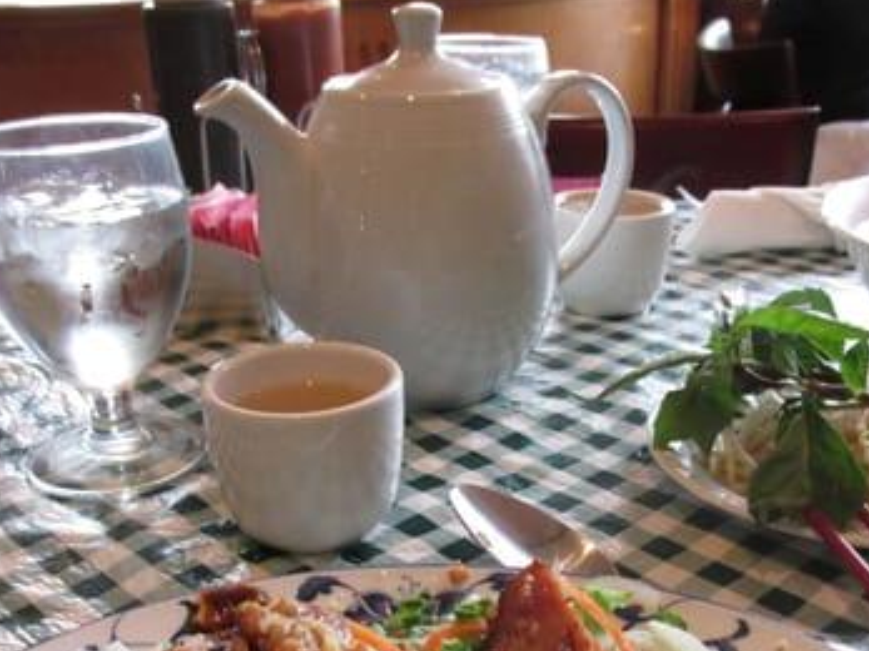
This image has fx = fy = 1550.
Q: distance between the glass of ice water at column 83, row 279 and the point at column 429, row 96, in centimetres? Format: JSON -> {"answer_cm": 14.9}
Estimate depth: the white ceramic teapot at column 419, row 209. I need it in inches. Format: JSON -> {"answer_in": 23.5}
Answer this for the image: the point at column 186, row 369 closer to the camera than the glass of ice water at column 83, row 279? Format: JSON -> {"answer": false}
